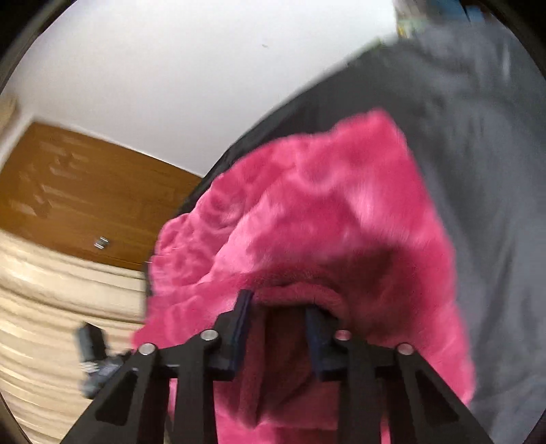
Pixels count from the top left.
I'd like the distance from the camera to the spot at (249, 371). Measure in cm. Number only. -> 9.0
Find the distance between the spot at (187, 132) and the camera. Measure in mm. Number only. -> 1293
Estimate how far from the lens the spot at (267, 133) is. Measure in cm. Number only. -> 28.3
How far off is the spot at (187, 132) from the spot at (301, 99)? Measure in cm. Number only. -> 136.7
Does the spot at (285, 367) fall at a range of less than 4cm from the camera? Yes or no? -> No
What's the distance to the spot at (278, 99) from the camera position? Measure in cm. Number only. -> 120.9
